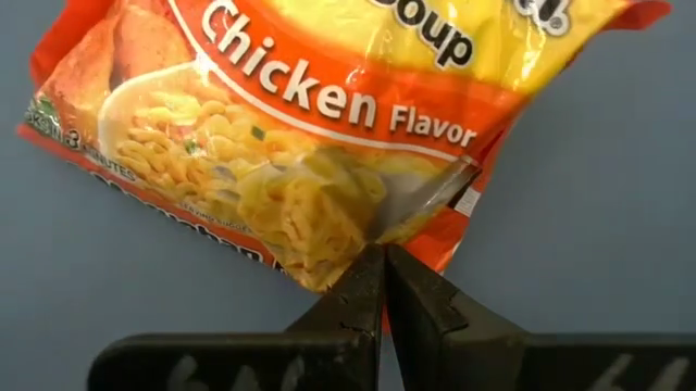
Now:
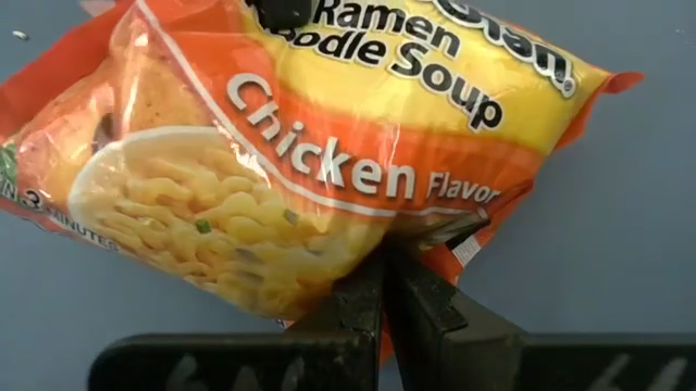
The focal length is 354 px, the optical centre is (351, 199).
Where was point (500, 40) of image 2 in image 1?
out of view
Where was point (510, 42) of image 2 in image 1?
out of view
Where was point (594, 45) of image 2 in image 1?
out of view
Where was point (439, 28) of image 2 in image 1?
out of view
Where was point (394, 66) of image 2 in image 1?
out of view
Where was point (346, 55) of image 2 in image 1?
out of view
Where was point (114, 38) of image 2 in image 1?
out of view
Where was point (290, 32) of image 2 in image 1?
out of view
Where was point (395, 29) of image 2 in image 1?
out of view
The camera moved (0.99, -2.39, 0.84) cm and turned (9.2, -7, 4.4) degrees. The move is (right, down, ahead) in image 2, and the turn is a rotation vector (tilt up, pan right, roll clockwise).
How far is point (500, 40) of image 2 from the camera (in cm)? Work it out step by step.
In image 1: out of view, so can't triangulate
Depth: about 8.2 cm
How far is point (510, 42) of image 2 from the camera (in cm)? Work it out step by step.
In image 1: out of view, so can't triangulate
Depth: about 8.2 cm
